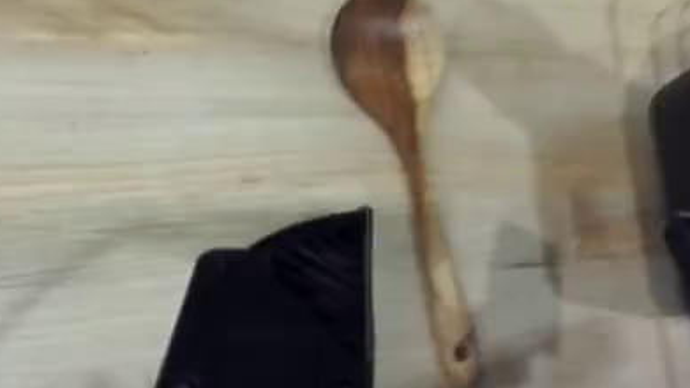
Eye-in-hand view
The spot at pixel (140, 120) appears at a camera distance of 374 mm.
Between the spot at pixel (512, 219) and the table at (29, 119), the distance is 288 mm.
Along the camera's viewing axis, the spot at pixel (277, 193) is 379 mm out.
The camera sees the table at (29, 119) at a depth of 365 mm.
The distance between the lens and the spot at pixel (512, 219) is 399 mm.
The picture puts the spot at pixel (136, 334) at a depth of 355 mm.
